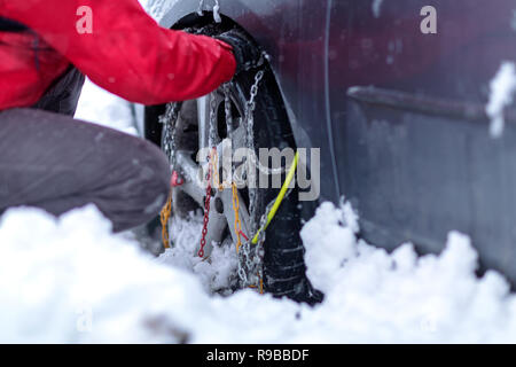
<question>How far does the camera sit from the yellow strap? No need to be exact.</question>
<answer>It's roughly 1.6m from the lens.</answer>
